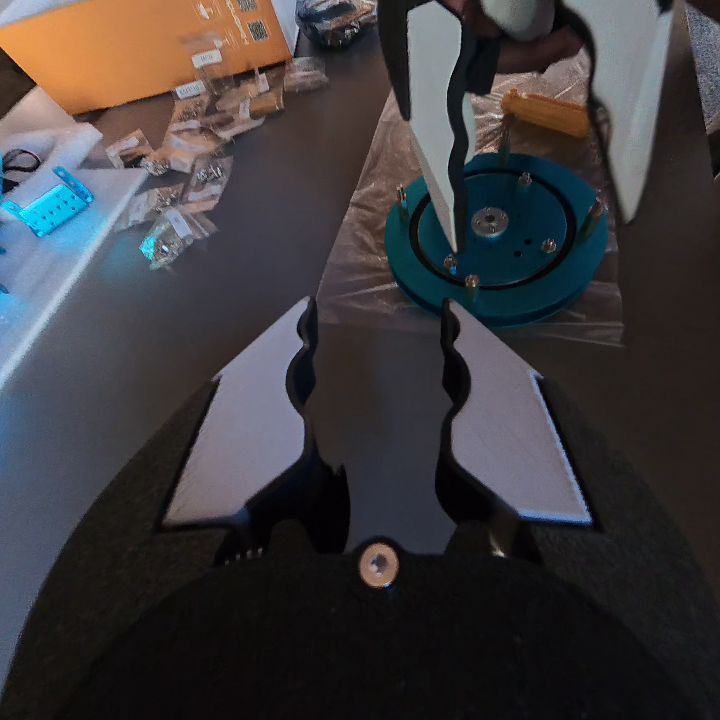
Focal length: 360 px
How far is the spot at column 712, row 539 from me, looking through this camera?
13.8 cm.

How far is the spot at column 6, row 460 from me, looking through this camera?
24.2 cm.

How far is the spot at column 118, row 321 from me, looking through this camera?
26.8 cm.

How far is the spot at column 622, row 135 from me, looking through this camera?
11.5 cm.

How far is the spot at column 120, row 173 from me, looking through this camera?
34.1 cm.

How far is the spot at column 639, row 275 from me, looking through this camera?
18.5 cm.

